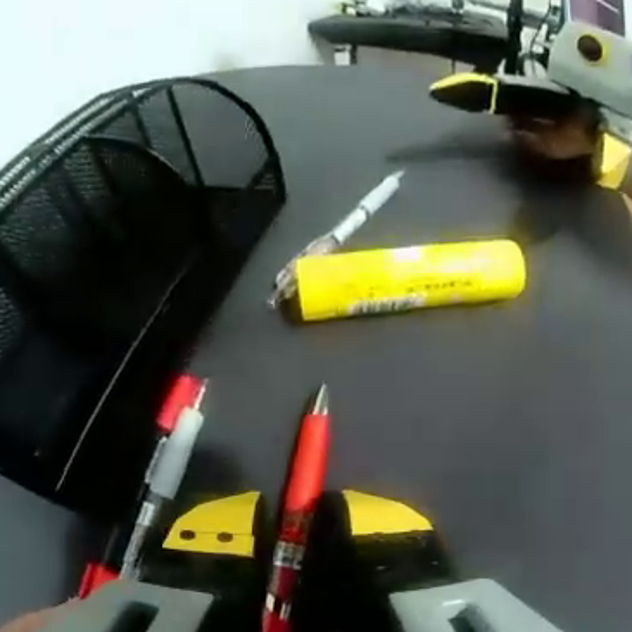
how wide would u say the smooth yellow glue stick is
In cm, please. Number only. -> 2.8
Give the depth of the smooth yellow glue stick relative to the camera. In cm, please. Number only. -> 15.9
